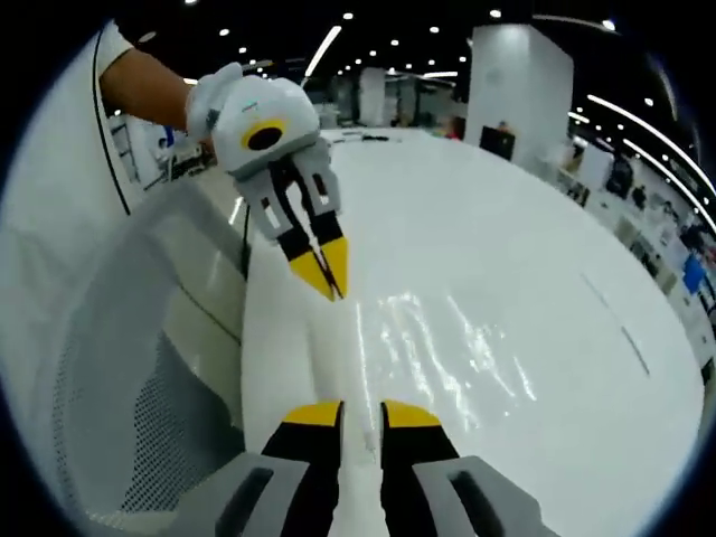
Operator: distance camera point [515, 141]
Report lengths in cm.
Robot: 175.1 cm.
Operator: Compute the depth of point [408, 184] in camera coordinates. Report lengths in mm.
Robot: 548 mm.
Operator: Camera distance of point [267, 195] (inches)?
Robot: 6.8 in.
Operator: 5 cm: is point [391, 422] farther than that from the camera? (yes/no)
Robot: Yes.
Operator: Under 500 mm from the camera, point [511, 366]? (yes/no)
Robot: Yes.
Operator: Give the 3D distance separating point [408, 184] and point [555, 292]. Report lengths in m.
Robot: 0.421 m.
